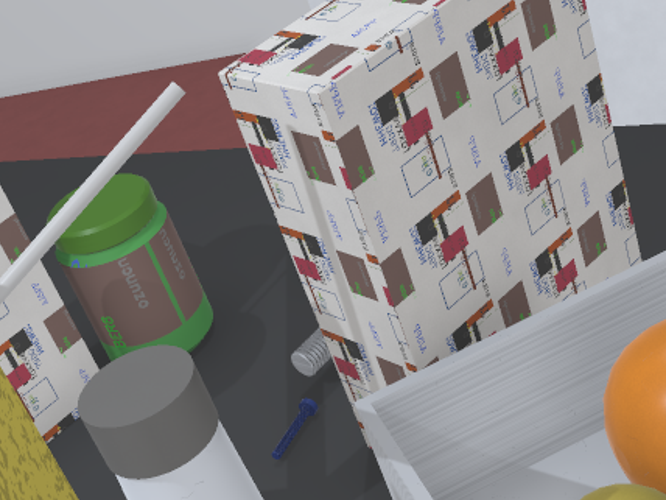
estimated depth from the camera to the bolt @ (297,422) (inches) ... 25.6
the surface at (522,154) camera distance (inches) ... 22.0
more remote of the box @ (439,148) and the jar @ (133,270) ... jar
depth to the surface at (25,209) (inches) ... 38.3
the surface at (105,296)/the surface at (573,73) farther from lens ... surface at (105,296)
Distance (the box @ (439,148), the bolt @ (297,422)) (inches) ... 7.5
